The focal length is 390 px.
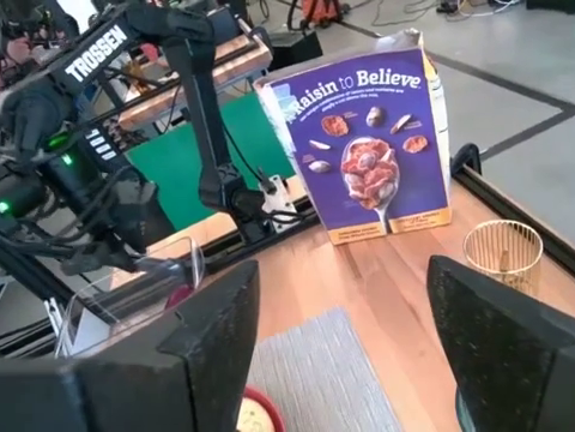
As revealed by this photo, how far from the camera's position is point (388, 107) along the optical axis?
0.491 meters

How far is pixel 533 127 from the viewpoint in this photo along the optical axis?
1.988 m

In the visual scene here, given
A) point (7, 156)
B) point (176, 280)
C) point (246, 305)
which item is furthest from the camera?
point (176, 280)

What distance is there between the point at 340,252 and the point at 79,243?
1.290 ft

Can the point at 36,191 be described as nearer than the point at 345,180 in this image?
Yes

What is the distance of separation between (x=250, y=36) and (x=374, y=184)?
5.675 feet

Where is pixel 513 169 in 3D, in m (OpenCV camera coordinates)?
(1.093, -0.223, 1.819)

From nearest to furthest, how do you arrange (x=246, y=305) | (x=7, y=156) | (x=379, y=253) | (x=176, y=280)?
(x=246, y=305), (x=7, y=156), (x=379, y=253), (x=176, y=280)

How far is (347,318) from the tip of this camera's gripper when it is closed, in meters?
0.467

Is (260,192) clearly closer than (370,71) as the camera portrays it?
No

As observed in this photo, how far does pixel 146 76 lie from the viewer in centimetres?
194.8

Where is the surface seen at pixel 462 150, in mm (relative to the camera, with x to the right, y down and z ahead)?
(309, -115, 667)

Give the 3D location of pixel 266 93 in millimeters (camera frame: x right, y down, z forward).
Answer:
(-26, -158, 497)

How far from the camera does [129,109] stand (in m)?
1.912

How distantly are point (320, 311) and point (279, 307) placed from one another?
0.071 metres

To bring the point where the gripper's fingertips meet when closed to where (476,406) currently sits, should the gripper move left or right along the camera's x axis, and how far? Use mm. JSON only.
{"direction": "right", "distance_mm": 25}

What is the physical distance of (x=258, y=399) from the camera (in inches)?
18.92

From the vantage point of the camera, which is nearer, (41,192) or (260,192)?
(41,192)

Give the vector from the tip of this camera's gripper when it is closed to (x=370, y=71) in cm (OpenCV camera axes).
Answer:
(8.5, -19.1, 35.0)

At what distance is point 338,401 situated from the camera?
46.8cm

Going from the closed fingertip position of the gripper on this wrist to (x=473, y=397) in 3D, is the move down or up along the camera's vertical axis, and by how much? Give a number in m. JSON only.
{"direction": "down", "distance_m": 0.021}

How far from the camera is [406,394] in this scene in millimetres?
443

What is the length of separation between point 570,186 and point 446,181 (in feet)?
4.764

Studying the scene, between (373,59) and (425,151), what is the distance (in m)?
0.155

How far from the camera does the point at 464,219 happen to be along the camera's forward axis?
603 mm

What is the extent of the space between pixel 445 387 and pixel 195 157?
1731 mm

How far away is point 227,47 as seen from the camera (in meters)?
2.074
